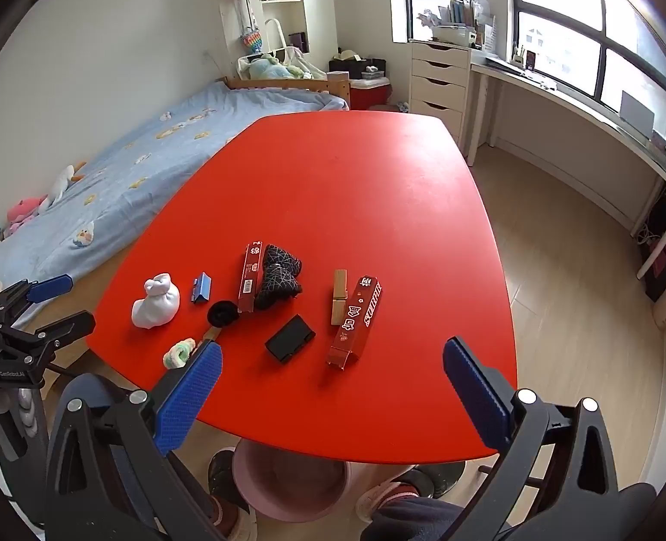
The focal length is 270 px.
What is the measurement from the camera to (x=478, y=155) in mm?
1405

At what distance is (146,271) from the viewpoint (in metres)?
0.305

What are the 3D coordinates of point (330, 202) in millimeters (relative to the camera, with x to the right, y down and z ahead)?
(-3, -94, 358)

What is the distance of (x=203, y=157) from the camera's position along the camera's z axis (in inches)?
25.61

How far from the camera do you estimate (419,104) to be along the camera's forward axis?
1.215 metres

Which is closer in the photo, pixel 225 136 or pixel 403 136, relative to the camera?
pixel 403 136

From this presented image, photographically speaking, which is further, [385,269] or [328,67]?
[328,67]

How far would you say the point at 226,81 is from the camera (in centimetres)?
132.5

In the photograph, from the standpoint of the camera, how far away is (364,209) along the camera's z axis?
1.121 feet

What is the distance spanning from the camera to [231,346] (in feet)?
0.760

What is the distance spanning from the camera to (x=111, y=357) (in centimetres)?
22.0

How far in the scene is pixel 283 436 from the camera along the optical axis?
177 mm

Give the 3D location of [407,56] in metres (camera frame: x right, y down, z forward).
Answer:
(0.582, -1.661, 1.500)

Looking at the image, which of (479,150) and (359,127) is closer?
(359,127)

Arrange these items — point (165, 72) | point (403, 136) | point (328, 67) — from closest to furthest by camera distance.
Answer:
point (403, 136)
point (165, 72)
point (328, 67)

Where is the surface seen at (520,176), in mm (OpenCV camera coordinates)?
(1150, -569, 1250)

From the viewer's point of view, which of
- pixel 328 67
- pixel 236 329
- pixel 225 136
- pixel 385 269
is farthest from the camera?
pixel 328 67

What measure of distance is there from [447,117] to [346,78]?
68.1 centimetres

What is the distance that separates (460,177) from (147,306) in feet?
1.563

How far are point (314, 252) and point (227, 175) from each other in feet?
0.911

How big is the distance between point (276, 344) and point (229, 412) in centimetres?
7.5

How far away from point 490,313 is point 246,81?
1627 mm

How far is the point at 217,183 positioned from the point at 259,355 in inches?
13.56
